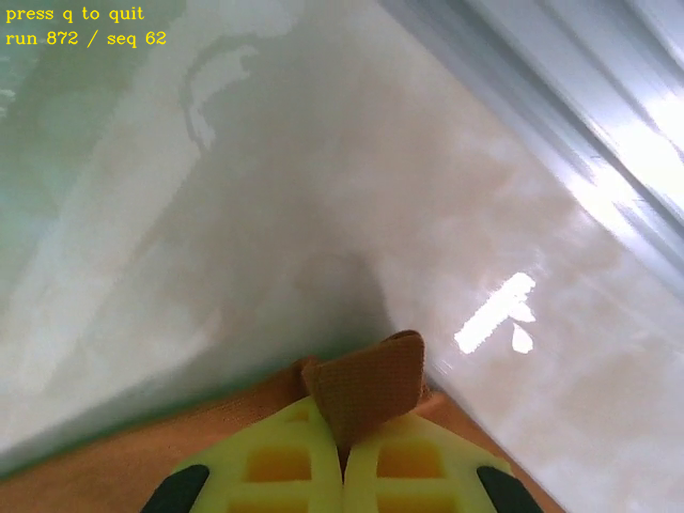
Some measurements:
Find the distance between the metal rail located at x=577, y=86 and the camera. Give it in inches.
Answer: about 3.3 inches
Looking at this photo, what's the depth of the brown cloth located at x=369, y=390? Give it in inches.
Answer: about 2.9 inches
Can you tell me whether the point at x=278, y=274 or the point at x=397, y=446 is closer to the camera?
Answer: the point at x=397, y=446
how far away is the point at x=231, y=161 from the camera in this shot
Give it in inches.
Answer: about 3.3 inches
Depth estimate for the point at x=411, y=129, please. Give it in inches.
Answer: about 3.3 inches
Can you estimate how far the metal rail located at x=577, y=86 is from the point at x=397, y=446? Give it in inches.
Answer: about 3.1 inches
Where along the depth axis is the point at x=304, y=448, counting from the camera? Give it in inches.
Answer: about 2.7 inches
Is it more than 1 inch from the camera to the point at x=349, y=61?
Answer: yep
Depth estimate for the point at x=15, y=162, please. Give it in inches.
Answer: about 3.3 inches
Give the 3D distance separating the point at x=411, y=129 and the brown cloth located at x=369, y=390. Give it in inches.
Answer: about 2.0 inches
